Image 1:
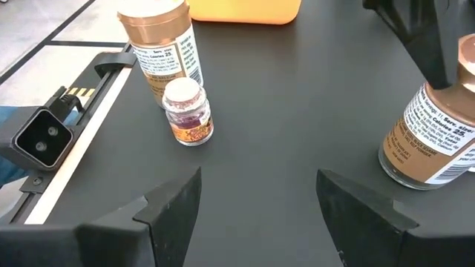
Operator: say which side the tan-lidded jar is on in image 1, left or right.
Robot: left
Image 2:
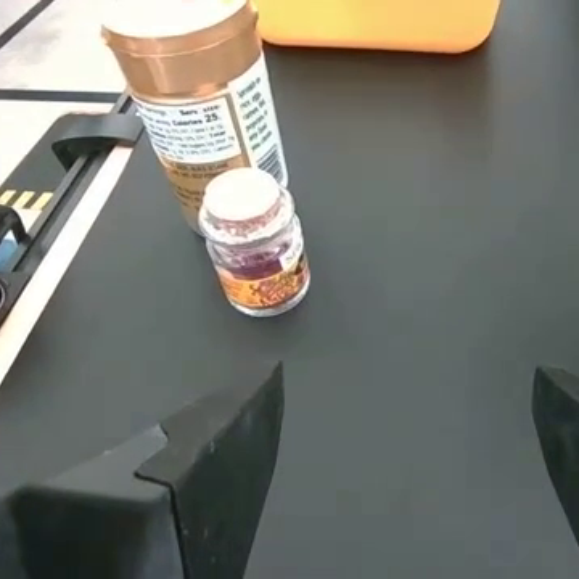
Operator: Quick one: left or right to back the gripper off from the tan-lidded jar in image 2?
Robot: right
